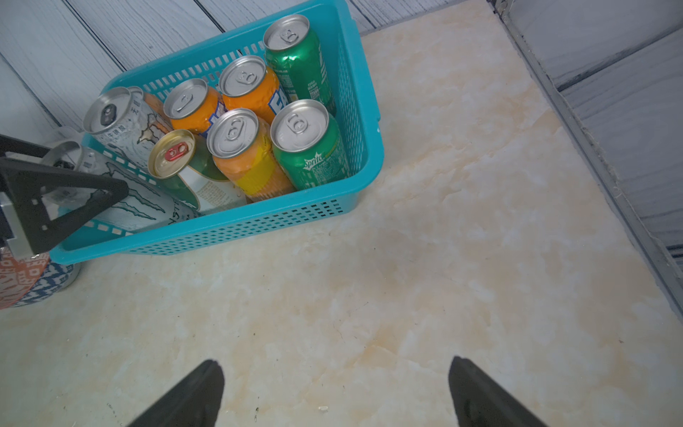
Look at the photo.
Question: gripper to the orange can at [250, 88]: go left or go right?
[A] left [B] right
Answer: [A]

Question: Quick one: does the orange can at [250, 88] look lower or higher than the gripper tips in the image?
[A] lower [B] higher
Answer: [B]

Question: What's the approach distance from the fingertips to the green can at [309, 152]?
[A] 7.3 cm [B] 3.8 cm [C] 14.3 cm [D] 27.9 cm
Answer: [C]

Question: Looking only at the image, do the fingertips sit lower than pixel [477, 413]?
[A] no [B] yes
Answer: [A]

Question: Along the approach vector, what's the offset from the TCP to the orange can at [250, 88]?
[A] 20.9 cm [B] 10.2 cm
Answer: [A]

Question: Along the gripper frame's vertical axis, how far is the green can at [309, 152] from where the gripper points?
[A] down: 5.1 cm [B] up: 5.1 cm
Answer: [B]

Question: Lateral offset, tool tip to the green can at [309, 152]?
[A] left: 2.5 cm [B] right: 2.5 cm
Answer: [A]

